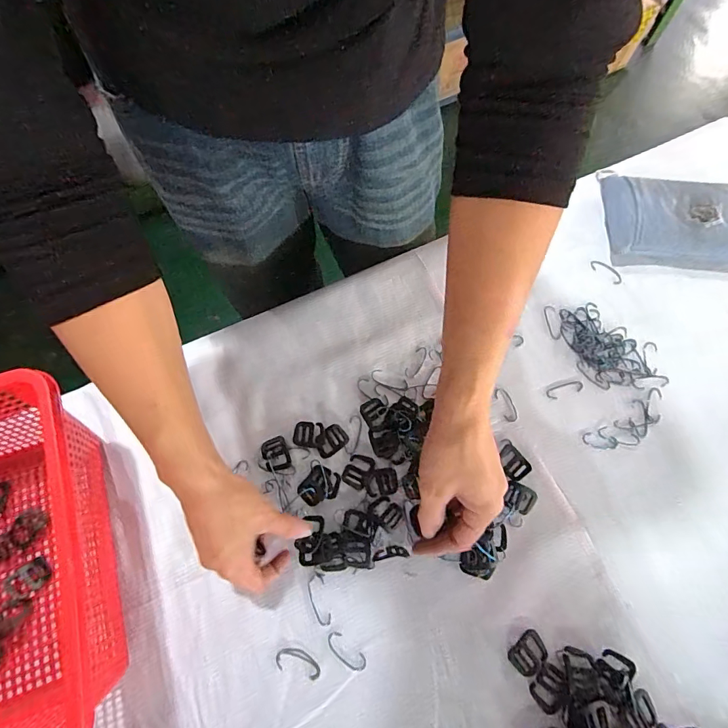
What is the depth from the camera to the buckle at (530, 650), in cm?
36.1
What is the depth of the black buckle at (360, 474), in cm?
41.6
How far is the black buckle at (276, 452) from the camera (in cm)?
42.1
